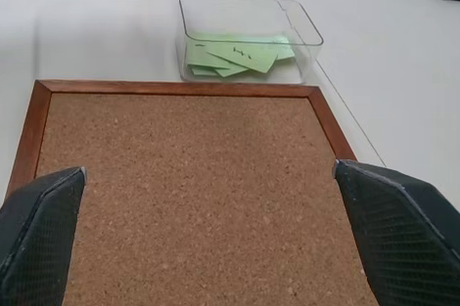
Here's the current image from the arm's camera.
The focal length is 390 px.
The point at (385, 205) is 20cm above the table.
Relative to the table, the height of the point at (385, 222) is 19cm.
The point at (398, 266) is 19cm above the table.
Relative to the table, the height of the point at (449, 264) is 21cm.
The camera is 26cm above the table.
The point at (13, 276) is 20cm above the table.
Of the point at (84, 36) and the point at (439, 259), the point at (439, 259) is higher.
